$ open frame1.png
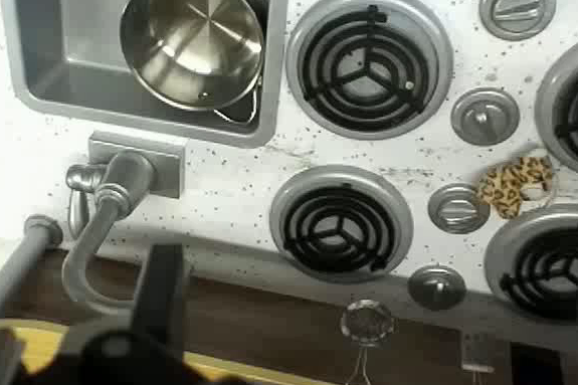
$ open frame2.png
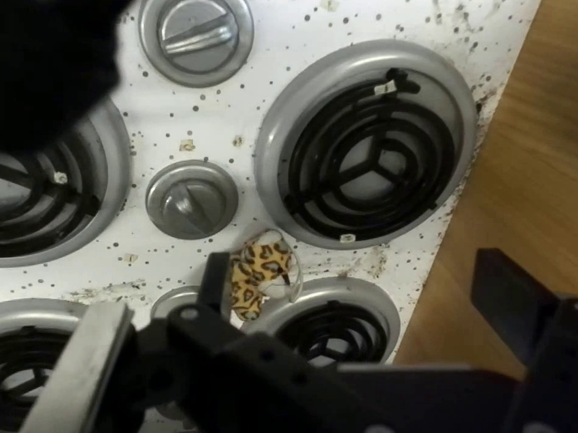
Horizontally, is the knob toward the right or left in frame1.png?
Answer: Right.
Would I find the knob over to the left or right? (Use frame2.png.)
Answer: Left.
